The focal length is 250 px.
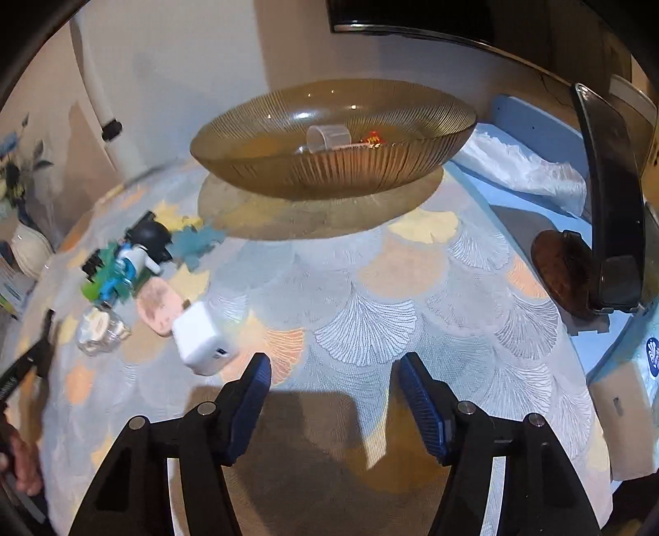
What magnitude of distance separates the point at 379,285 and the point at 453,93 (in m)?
0.480

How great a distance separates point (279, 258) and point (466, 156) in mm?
238

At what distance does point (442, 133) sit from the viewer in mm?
220

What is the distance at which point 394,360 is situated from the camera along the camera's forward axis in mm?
124

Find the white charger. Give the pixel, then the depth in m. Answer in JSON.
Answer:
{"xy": [202, 337], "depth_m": 0.116}

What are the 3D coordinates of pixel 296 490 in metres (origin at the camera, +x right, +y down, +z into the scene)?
(-0.017, 0.094, 0.091)

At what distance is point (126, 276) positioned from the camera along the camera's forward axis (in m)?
0.153

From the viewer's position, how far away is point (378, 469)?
9.4 centimetres

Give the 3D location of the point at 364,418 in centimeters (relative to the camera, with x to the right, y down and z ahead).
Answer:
(1.5, 6.1, 10.9)

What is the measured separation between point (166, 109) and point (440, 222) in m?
0.445

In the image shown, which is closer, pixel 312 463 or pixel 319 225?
pixel 312 463

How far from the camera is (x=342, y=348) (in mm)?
132

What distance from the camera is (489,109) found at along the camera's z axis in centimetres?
37.5

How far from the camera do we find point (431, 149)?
0.127 m

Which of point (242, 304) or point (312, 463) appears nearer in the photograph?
point (312, 463)

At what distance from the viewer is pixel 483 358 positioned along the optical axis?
0.380 ft

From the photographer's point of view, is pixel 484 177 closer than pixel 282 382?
No

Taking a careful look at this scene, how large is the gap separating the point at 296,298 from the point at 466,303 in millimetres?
103
